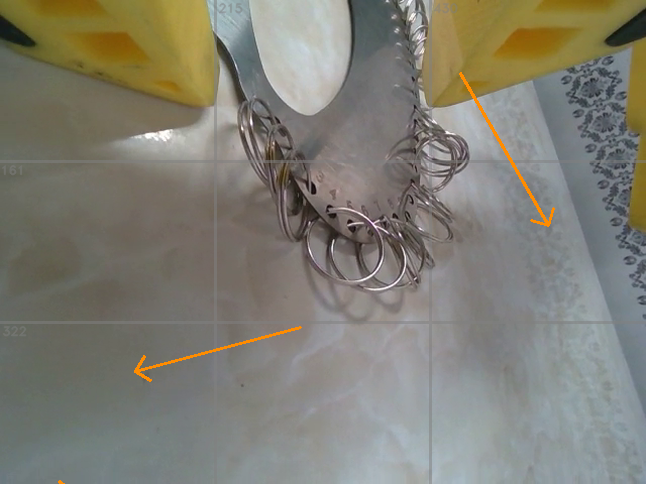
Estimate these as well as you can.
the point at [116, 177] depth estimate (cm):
7.2
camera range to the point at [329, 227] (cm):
11.6
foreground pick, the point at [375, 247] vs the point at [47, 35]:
point at [47, 35]
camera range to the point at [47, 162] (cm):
6.4
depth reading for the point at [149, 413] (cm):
6.5
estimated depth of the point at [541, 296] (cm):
28.6
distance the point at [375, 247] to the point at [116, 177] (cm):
8.3
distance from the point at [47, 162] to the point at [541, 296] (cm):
30.6
